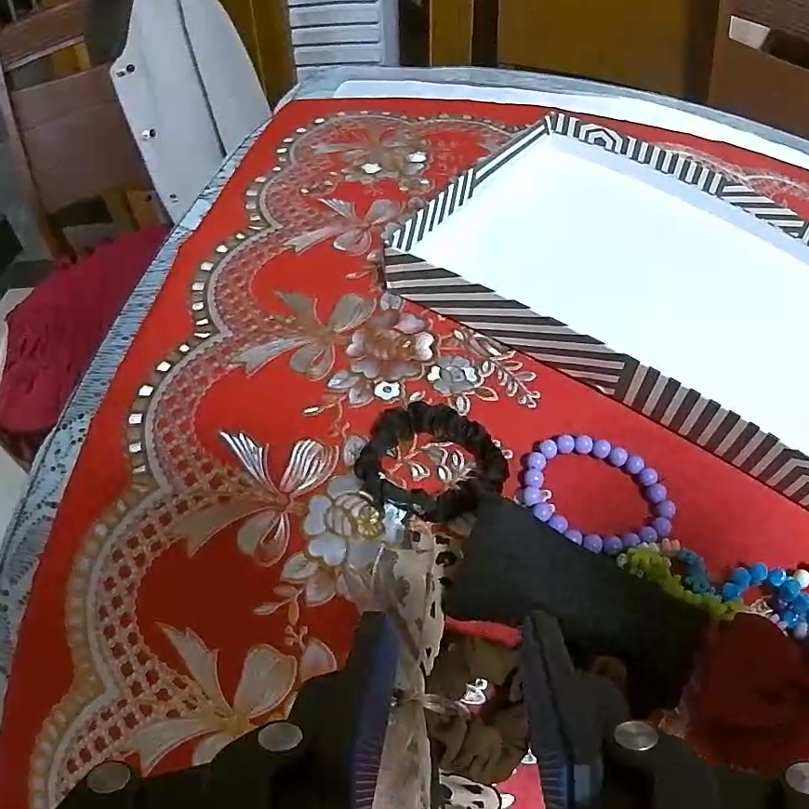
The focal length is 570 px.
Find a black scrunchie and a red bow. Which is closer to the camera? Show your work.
Black scrunchie: at (411, 421), depth ≈ 27.7 cm
Red bow: at (762, 702), depth ≈ 19.8 cm
Depths: 19.8 < 27.7
Answer: red bow
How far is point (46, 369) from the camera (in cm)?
69.8
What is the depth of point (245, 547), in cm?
24.9
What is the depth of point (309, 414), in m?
0.28
